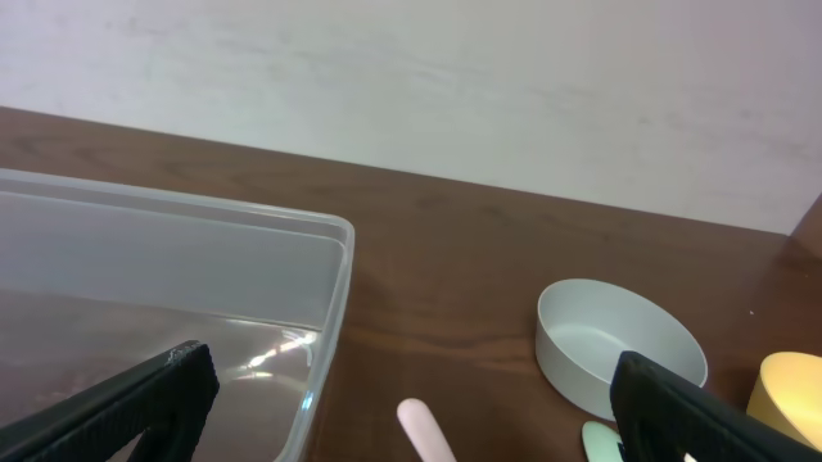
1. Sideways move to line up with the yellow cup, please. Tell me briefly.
About 0.299 m to the right, I think.
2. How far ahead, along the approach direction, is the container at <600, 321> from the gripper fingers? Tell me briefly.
Approximately 0.227 m.
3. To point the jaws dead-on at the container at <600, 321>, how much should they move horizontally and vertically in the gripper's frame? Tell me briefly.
You'd move 0.168 m to the right and 0.153 m down.
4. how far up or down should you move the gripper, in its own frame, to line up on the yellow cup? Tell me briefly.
Just 0.183 m down.
